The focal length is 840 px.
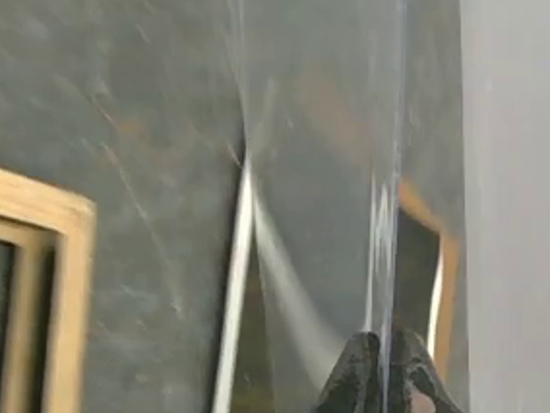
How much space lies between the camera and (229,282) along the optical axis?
418 mm

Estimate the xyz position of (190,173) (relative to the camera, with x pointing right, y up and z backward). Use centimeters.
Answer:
(-3.8, 1.5, -40.5)

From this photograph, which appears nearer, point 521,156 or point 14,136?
point 14,136

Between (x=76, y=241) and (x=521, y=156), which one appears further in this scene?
(x=521, y=156)

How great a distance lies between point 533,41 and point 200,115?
49.1 cm

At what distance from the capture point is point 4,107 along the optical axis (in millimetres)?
312

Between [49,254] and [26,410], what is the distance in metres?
0.05

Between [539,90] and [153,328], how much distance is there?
54.1 centimetres

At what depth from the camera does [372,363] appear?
0.12 metres

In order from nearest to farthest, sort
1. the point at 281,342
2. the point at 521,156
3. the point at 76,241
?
the point at 76,241 → the point at 281,342 → the point at 521,156

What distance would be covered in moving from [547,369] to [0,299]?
58.3 centimetres

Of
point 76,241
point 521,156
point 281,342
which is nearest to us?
point 76,241

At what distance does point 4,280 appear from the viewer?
12.01 inches

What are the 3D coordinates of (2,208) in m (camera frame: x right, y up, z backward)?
(-0.086, -0.001, -0.285)

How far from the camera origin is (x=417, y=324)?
637 millimetres

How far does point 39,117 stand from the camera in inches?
12.84

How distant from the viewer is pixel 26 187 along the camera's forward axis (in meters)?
0.29

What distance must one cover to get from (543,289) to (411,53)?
0.26 m

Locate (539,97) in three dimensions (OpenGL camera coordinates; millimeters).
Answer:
(255, 105, -787)

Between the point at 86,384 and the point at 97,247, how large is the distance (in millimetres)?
54

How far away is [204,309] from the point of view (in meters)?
0.41

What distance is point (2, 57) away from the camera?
31.4cm

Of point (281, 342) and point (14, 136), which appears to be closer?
point (14, 136)
